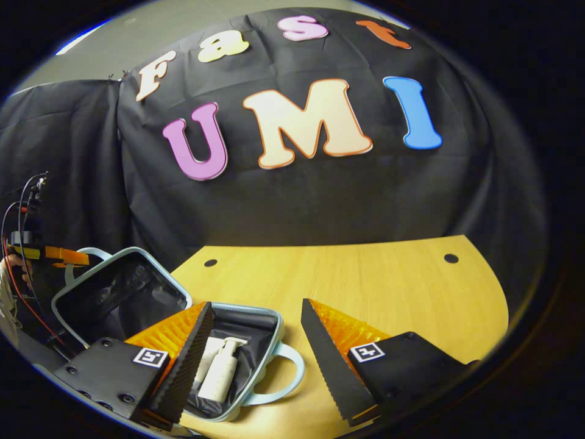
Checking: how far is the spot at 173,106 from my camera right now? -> 24.3 inches.
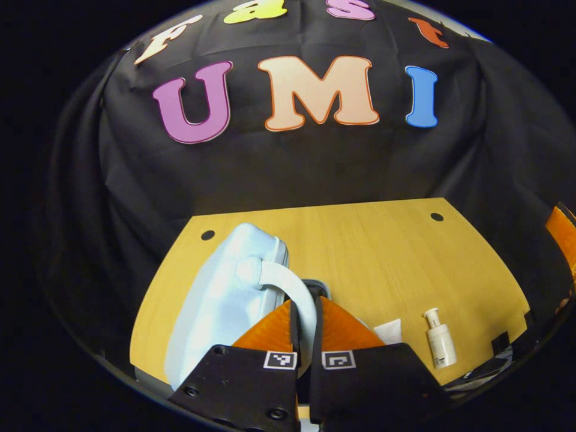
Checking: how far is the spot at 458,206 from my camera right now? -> 23.1 inches.
